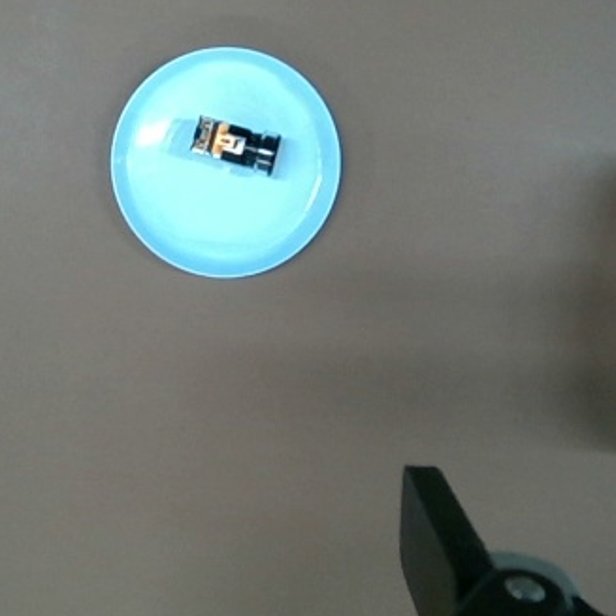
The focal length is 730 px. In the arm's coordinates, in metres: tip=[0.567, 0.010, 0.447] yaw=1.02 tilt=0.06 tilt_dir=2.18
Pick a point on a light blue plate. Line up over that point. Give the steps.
Light blue plate: at (223, 221)
Spot straight below the gripper: (207, 289)
Offset right in the picture: about 0.014 m
Offset up in the picture: about 0.057 m
Picture right, in the arm's axes = (cos(yaw), sin(yaw)) = (cos(1.02), sin(1.02)) = (0.523, 0.852)
Picture up, in the arm's axes = (-sin(yaw), cos(yaw)) = (-0.852, 0.523)
Move = offset right * picture right + offset up * picture up = 0.014 * (0.523, 0.852) + 0.057 * (-0.852, 0.523) = (-0.041, 0.042) m
Goal = tip + move = (0.567, 0.010) + (-0.041, 0.042) = (0.526, 0.052) m
Length of the move = sqrt((-0.041)^2 + 0.042^2) = 0.059 m
Lined up to begin with (within 0.02 m)? 0.059 >= 0.02, so no
